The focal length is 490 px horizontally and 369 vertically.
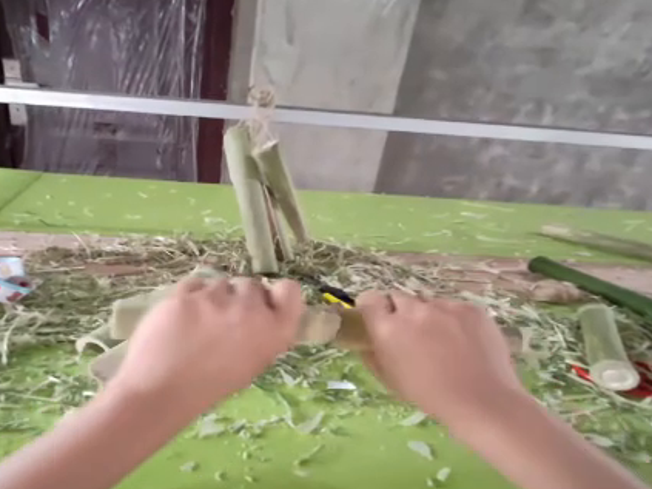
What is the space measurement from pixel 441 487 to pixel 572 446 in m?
0.092

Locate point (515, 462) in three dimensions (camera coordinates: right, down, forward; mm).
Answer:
(93, 145, 250)

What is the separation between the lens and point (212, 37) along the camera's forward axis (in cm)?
187.5

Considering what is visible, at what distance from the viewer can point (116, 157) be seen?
2145mm

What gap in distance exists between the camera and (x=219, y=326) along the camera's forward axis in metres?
0.232

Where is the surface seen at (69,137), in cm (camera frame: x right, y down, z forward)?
(-113.4, -62.4, 207.7)

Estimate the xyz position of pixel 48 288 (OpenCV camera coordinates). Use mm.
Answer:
(-304, 63, 497)

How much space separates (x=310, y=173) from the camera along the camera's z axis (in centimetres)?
181.3

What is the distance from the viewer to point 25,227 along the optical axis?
0.745 meters

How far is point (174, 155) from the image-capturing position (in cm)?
214.7

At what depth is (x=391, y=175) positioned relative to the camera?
2441 millimetres

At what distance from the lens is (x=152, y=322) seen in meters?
0.233

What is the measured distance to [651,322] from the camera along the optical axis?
2.093 feet
